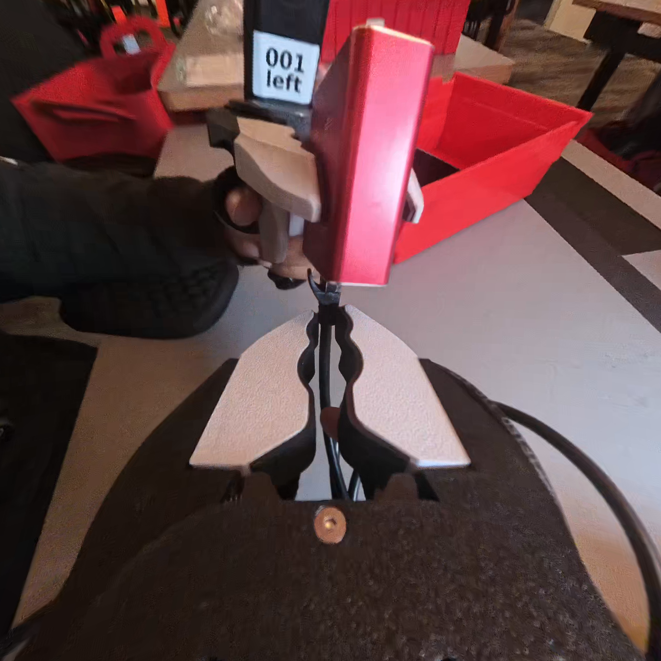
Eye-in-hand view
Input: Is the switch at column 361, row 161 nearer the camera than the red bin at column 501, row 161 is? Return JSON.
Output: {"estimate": true}
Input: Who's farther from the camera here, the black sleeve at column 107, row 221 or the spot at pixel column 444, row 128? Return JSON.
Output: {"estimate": "spot at pixel column 444, row 128"}
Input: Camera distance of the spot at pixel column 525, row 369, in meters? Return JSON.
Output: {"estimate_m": 0.26}
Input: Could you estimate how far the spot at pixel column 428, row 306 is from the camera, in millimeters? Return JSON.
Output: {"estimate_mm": 302}
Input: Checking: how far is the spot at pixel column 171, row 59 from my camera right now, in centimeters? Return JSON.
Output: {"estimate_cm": 65}
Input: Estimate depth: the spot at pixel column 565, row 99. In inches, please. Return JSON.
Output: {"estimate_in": 100}
